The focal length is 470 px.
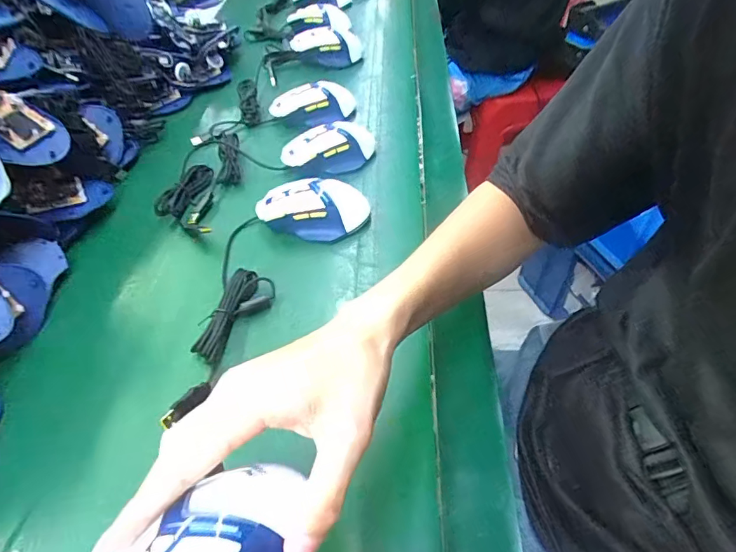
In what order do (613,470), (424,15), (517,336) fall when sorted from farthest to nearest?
(517,336)
(424,15)
(613,470)

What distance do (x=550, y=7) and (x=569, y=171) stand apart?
999 mm

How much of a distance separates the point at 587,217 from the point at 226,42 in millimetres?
658

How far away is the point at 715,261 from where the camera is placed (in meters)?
0.25

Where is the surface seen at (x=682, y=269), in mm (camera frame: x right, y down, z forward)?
(214, -5, 318)

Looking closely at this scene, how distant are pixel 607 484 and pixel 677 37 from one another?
0.28 meters

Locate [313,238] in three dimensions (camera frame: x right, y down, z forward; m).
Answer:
(-0.059, -0.040, 0.500)

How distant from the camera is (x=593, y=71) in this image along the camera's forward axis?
304 millimetres

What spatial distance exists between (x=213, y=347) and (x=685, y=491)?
366 mm

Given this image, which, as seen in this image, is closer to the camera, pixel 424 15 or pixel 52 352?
pixel 52 352

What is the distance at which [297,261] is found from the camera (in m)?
0.48

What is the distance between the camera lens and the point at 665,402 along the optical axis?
1.025ft

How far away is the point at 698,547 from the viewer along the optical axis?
11.30 inches

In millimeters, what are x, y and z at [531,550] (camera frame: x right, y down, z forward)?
(122, 205, 349)

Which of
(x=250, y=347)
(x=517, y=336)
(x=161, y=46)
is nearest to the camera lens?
(x=250, y=347)

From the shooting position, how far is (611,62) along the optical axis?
0.926 ft

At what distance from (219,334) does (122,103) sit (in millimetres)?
422

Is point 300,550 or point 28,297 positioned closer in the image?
point 300,550

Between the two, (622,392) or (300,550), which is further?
(622,392)

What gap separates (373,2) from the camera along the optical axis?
1004 millimetres

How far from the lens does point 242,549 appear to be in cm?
20.2

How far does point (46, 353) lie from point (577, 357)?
477 mm

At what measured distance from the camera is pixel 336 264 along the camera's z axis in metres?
0.48
